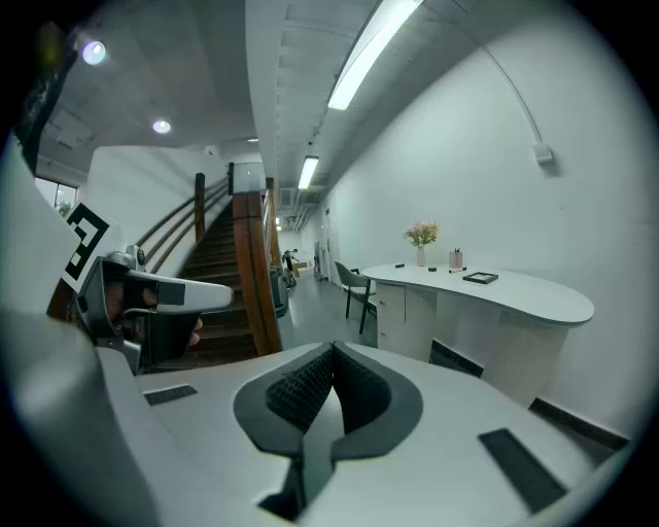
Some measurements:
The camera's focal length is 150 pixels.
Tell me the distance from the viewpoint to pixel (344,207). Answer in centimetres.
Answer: roughly 278.9 centimetres
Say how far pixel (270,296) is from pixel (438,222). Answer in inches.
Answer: roughly 50.6 inches
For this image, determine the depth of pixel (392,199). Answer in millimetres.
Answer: roughly 1505 millimetres
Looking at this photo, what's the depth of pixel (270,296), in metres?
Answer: roughly 0.878 metres
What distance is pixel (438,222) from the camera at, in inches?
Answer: roughly 40.6 inches
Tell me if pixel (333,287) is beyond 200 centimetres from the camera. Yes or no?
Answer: yes
